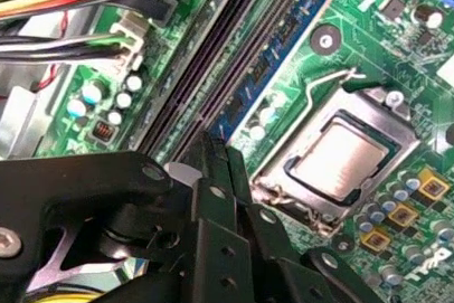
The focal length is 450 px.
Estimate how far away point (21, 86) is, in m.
0.205
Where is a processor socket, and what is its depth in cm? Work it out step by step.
Pixel: (324, 167)
Endpoints: (283, 209), (385, 107)
Apparent size = sqrt((385 - 283)^2 + (209 - 107)^2) = 144 px
Real size: about 6.4 cm
Distance = focal length * real size / apparent size = 450 * 6.4 / 144 = 20.0 cm
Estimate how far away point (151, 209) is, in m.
0.116
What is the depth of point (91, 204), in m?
0.102
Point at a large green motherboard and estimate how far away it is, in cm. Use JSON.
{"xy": [440, 233], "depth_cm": 21.1}
